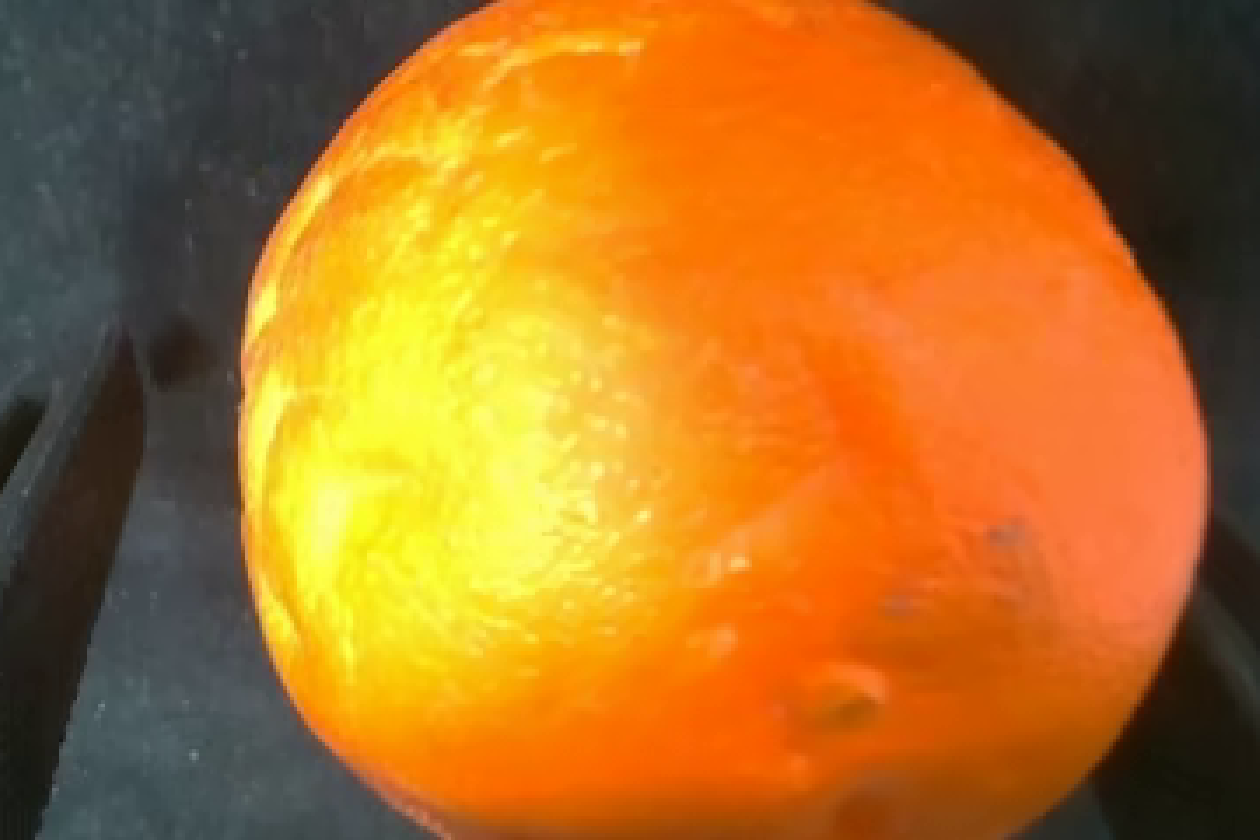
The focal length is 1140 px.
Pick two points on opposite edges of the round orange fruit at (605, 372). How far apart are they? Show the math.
Actual size ≈ 6.6 cm
Endpoints: (333, 146), (1084, 771)
Size in pixels = √((1084 − 333)² + (771 − 146)²) = 977 px
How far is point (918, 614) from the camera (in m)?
0.064
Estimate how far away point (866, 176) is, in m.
0.066
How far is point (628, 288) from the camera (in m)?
0.064
